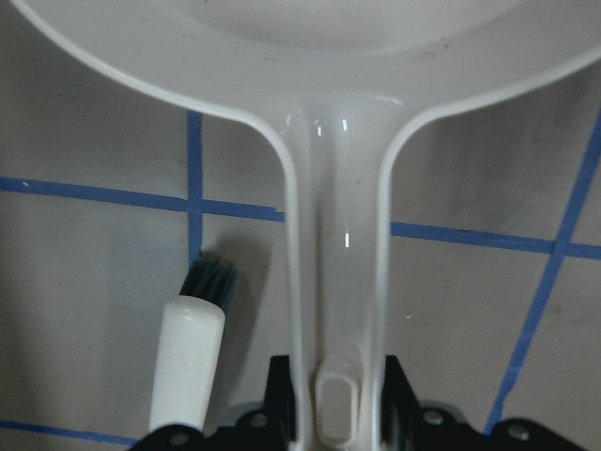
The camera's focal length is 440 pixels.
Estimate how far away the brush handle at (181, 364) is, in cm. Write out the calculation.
True size: about 3.7 cm
Opposite edges: (157, 361), (214, 370)
Size in pixels = sqrt((214 - 157)^2 + (370 - 361)^2) = 58 px
Distance from the camera = focal length * true size / size in pixels = 440 * 3.7 / 58 = 28.1 cm
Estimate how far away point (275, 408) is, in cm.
12.2
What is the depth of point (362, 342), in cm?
14.6
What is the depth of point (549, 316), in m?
0.309
